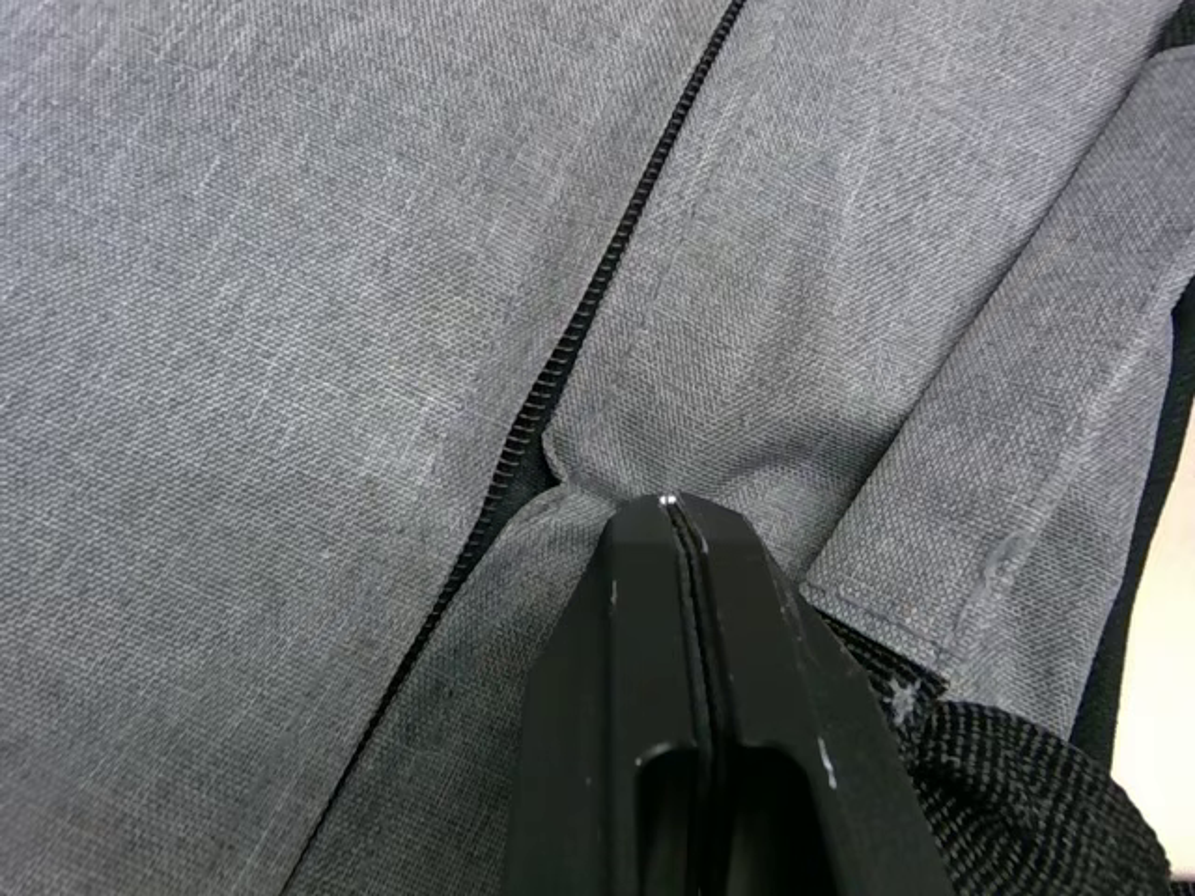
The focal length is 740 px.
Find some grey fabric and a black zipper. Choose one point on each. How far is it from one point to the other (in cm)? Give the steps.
Grey fabric: at (807, 308), depth ≈ 10.3 cm
Black zipper: at (525, 434), depth ≈ 9.8 cm
Gap across the image ≈ 4.3 cm
Depth gap = 10.3 − 9.8 = 0.5 cm
Distance = √(gap across the image² + depth gap²) = √(4.3² + 0.5²) = 4.3 cm
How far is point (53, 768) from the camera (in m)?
0.075
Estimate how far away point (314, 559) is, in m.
0.083
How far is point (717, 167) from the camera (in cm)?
10.5
